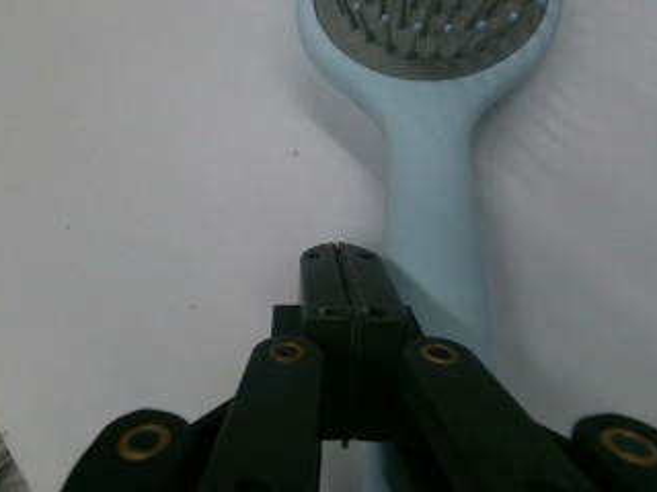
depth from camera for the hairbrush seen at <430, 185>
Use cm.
11.2
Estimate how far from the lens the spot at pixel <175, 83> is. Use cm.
14.6
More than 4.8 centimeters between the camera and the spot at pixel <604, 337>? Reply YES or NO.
YES
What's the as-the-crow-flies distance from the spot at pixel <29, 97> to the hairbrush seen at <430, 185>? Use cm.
14.6
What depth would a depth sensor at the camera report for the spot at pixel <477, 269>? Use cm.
11.0
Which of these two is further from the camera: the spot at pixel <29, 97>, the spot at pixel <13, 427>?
spot at pixel <29, 97>
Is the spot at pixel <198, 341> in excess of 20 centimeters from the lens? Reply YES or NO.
NO
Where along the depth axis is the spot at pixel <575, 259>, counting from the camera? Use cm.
11.5
